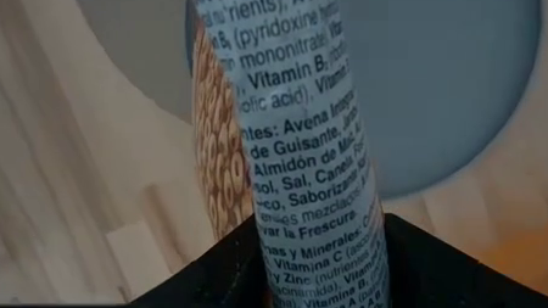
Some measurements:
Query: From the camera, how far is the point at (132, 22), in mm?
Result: 329 mm
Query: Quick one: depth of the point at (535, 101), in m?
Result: 0.304 m
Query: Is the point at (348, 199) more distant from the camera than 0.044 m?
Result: yes
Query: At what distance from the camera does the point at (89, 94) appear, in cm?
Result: 34.1 cm
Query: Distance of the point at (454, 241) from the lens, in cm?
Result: 32.5 cm
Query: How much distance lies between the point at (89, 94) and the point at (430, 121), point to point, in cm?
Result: 28.2 cm
